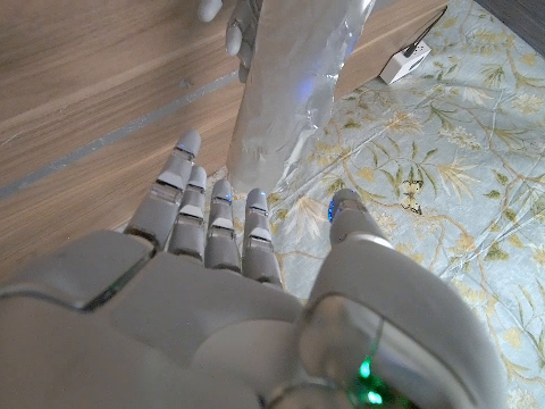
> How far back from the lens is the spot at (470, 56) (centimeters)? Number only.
86.9
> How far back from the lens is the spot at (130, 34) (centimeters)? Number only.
27.3
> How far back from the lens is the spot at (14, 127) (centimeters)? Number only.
26.0
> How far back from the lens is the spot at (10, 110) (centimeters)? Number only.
24.6
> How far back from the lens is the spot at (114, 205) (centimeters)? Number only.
47.7
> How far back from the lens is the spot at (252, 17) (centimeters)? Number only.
24.9
